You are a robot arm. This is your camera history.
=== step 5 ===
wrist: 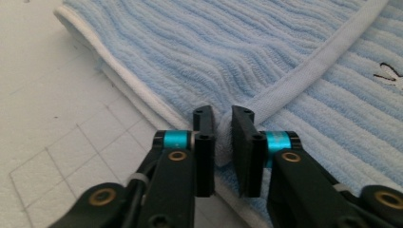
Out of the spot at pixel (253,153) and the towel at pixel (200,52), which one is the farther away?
the towel at pixel (200,52)
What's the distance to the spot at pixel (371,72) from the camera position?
about 13.7 centimeters
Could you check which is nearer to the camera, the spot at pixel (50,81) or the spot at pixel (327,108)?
the spot at pixel (327,108)
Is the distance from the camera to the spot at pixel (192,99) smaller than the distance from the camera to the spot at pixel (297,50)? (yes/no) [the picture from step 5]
yes
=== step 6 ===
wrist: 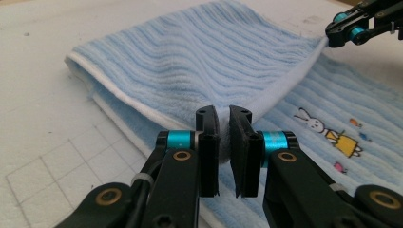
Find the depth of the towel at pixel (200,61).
about 22.2 centimeters
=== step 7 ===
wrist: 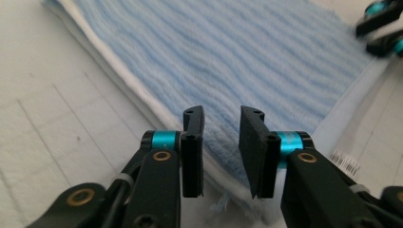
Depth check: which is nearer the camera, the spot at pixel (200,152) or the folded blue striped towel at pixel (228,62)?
the spot at pixel (200,152)
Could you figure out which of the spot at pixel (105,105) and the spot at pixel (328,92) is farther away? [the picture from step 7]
the spot at pixel (328,92)
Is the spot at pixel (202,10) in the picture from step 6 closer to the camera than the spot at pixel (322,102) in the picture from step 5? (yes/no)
no
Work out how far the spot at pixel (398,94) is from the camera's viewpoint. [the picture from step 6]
about 24.3 centimeters
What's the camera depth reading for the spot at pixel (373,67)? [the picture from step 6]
about 28.1 centimeters
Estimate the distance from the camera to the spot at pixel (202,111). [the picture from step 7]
about 9.5 centimeters
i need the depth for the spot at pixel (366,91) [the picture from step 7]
about 18.5 centimeters
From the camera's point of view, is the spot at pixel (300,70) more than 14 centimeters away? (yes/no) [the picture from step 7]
yes
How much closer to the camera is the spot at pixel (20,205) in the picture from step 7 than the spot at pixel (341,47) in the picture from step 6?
21.7 centimeters
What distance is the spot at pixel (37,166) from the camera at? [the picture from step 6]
about 13.5 centimeters
